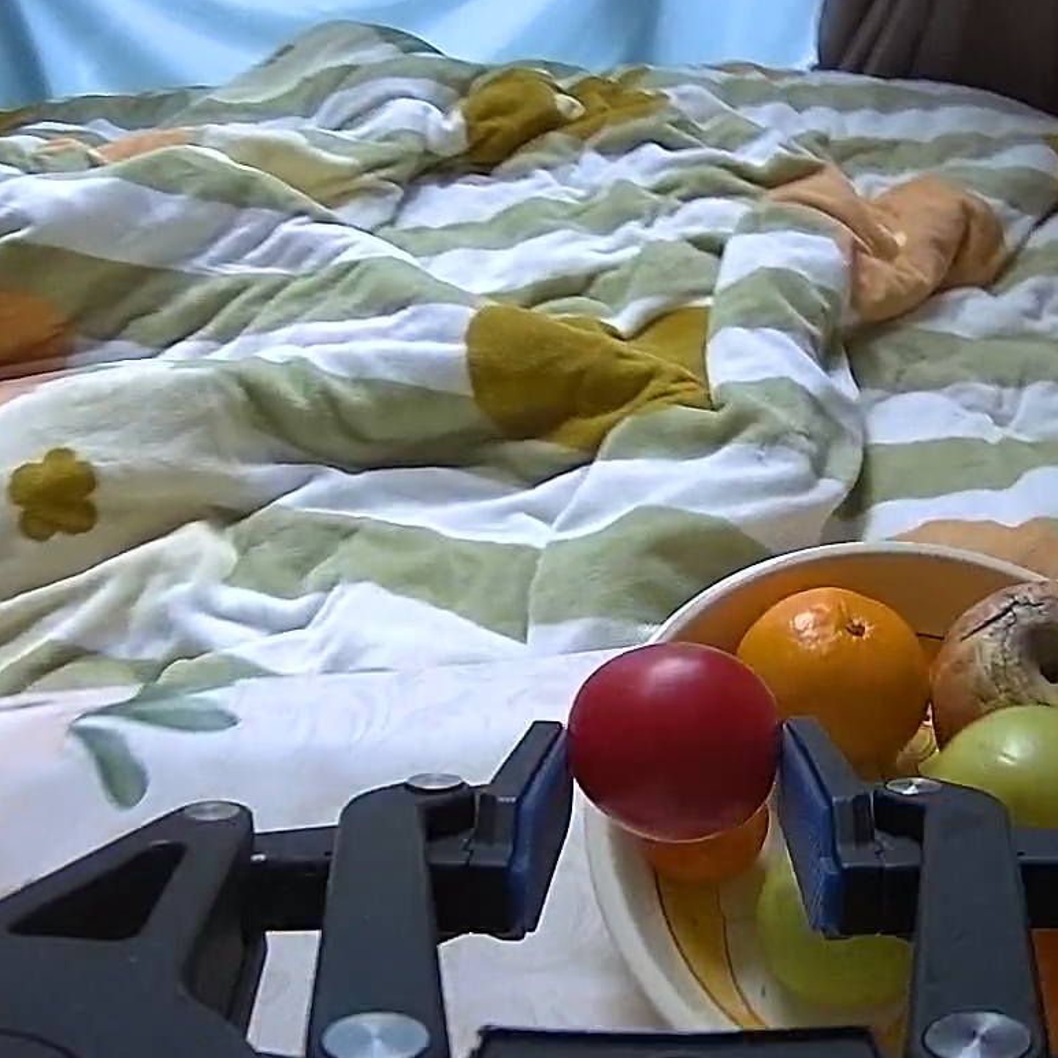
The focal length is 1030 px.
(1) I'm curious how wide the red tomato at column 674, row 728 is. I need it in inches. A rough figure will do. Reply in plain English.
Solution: Just about 1 inch.
